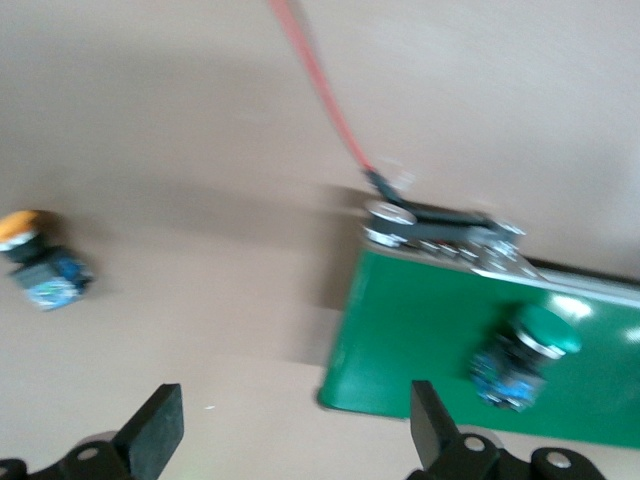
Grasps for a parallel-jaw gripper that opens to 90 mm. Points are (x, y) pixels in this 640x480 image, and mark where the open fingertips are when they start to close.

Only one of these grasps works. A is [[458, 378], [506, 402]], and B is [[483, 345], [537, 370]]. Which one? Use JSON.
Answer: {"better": "B", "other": "slips"}

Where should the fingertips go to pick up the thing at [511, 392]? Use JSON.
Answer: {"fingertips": [[472, 343], [548, 372]]}

